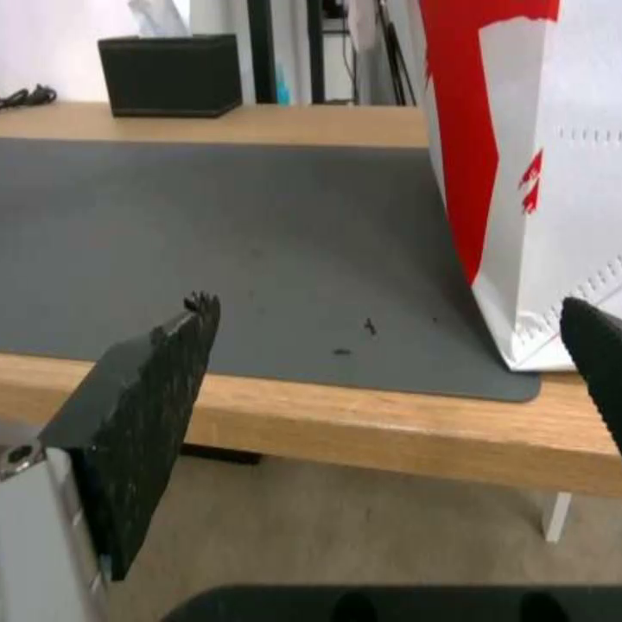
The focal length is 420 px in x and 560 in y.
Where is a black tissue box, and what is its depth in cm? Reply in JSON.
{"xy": [171, 73], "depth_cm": 72.1}
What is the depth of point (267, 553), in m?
1.01
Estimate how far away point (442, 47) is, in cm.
24.0
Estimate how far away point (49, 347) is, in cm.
25.8
